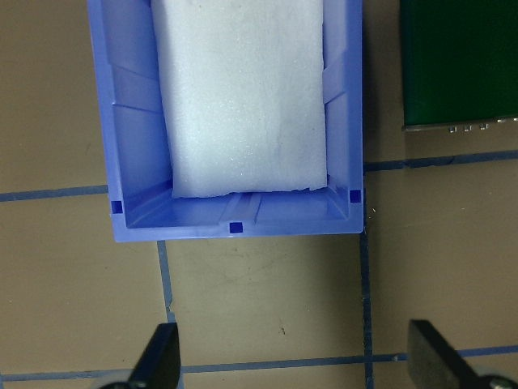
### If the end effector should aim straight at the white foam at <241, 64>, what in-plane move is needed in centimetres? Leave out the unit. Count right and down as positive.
[-3.4, -16.4]

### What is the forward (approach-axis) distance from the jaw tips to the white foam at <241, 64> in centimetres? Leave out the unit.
23.9

